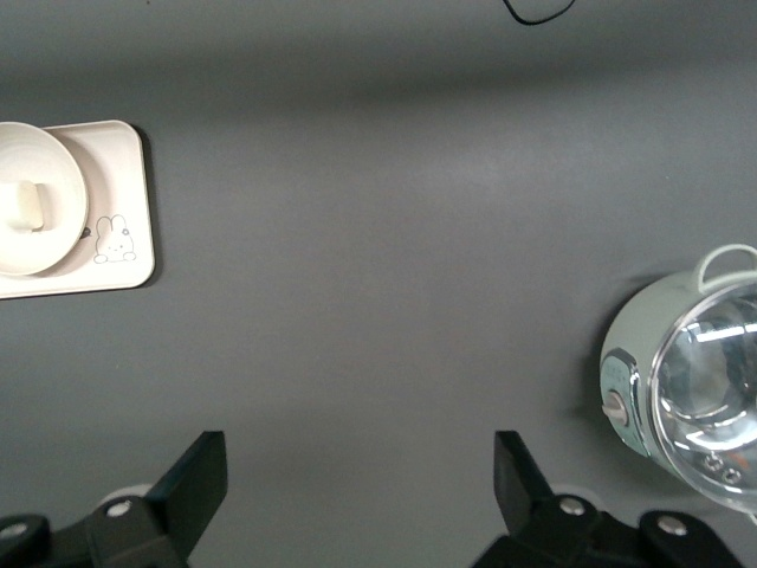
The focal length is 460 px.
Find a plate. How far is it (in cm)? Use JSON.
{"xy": [58, 165], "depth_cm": 61.6}
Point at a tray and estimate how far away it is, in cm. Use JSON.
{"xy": [118, 255], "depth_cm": 62.0}
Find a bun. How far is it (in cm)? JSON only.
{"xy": [24, 207], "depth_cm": 61.0}
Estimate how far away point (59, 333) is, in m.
0.63
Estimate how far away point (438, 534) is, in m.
0.62
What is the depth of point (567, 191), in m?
0.59
